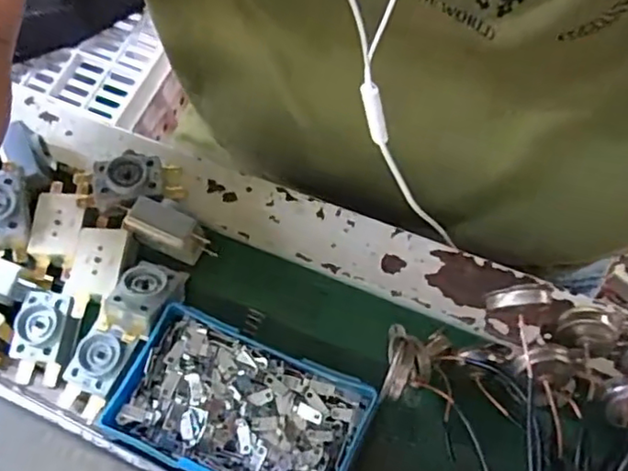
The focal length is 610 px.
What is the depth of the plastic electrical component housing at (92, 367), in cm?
31.7
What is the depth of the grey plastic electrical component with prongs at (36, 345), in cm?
32.5
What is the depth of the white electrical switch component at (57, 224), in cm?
33.9
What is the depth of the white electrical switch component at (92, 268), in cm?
32.6
